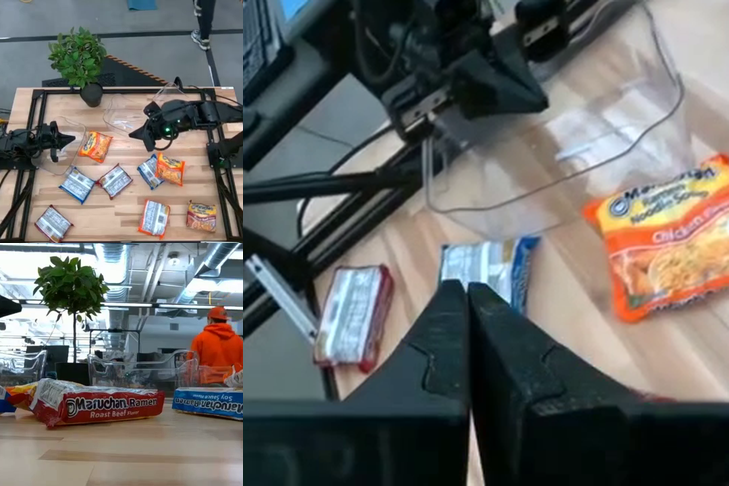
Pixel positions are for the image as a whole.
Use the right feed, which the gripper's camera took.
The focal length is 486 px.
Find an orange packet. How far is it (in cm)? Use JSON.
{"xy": [694, 237], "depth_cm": 39.4}
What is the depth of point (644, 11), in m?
0.571
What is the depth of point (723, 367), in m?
0.370
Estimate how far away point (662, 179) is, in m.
0.468
